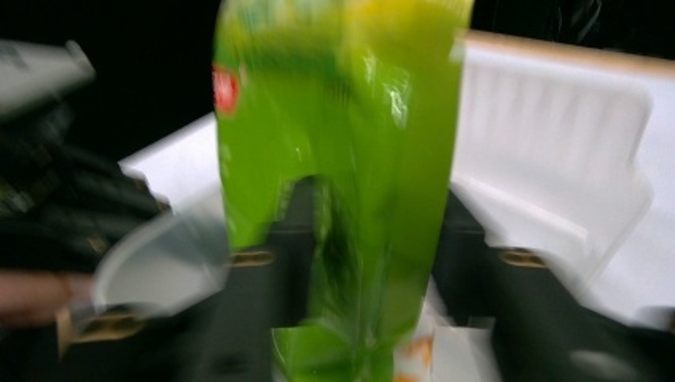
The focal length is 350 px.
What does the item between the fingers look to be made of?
glossy plastic film
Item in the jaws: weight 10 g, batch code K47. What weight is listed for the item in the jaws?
10 g
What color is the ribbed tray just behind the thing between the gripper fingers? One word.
White
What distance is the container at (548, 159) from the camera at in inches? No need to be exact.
8 in or so.
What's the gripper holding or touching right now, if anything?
a shiny green packet
